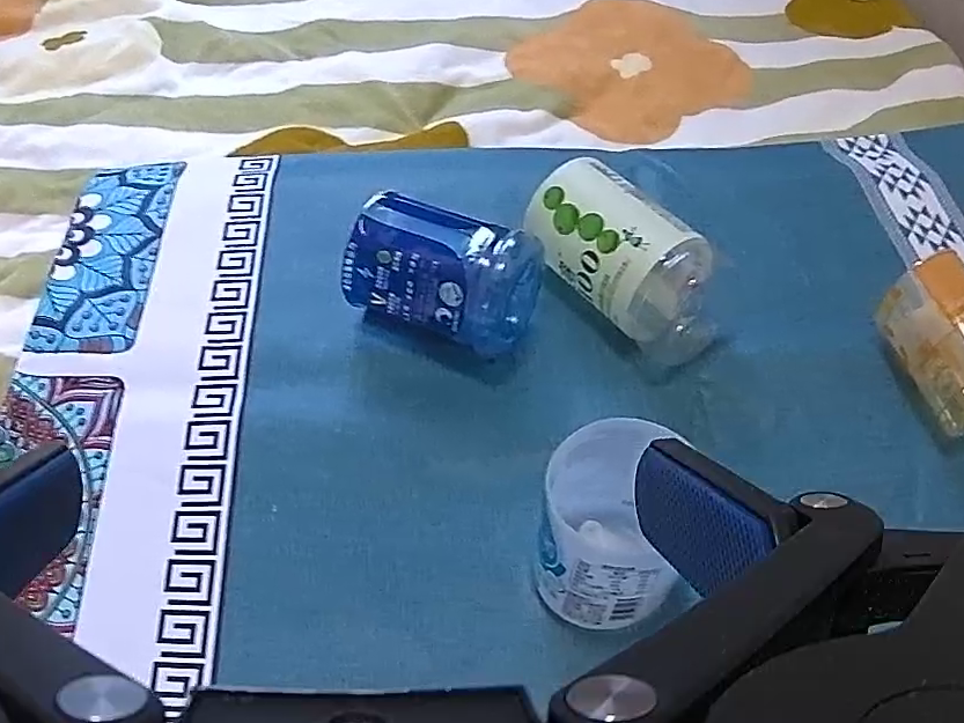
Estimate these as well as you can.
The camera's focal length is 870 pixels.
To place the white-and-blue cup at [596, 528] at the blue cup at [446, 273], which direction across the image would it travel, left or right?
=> left
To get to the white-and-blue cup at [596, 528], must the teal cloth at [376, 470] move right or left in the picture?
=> right
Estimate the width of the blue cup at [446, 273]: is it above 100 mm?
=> No.
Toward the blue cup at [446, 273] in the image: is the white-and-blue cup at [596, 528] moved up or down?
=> up
